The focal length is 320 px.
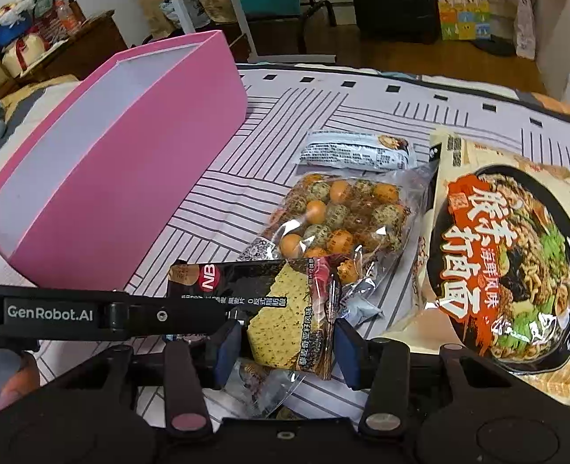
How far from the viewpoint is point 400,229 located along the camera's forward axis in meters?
0.181

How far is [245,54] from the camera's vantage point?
1.199 m

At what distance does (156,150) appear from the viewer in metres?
0.256

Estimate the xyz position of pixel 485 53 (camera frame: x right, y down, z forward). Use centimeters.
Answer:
(86.4, -79.3, 108.3)

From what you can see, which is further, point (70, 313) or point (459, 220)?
point (459, 220)

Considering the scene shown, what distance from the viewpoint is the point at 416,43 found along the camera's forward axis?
1.195 meters

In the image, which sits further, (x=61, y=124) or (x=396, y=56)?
(x=396, y=56)

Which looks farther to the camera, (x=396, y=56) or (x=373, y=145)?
(x=396, y=56)

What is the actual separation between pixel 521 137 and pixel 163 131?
328 mm

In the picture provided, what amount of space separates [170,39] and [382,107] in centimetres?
24.7

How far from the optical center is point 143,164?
0.248 m

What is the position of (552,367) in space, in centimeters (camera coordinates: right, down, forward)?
(14.4, 6.9, 12.1)

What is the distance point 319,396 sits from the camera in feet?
0.567

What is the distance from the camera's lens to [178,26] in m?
1.394

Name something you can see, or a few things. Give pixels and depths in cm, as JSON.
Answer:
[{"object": "open pink box", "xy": [113, 194], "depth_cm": 23.0}, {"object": "large noodle packet", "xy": [506, 256], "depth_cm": 14.6}]

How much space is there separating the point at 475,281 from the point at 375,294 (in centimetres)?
7.0

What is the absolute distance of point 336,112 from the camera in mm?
323
